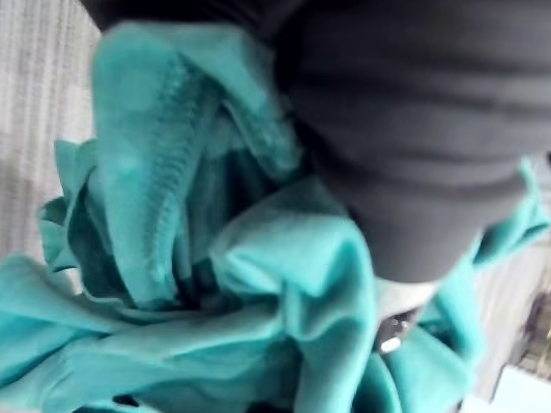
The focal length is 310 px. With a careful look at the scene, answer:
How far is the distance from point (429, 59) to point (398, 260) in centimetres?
3.7

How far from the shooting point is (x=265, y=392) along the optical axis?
3.02 inches

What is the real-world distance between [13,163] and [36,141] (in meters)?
0.05

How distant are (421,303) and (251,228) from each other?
0.142ft

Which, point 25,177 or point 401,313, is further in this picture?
point 25,177

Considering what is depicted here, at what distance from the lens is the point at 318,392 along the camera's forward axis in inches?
2.54

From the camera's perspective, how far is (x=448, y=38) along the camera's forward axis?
0.150 feet

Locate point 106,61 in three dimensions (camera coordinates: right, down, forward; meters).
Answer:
(-0.034, -0.029, 0.063)

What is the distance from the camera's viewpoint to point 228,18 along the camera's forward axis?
6.3cm

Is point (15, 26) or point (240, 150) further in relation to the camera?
point (15, 26)

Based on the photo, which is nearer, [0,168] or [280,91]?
[280,91]

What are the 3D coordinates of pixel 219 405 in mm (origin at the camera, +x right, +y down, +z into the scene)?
(-15, 52, 79)

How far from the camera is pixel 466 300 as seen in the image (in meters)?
0.08

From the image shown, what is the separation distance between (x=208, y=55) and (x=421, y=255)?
0.06m

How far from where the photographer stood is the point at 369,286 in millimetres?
62

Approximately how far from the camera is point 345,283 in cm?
6.2

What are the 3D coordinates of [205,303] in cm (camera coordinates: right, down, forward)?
(-1.7, 2.4, 7.6)

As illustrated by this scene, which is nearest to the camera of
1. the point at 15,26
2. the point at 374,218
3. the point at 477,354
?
the point at 374,218

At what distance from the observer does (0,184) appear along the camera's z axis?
517mm

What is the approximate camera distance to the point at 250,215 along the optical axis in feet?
0.21

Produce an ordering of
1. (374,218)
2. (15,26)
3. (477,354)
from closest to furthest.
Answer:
(374,218) → (477,354) → (15,26)

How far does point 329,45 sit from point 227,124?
0.087 ft

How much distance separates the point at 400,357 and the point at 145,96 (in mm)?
84
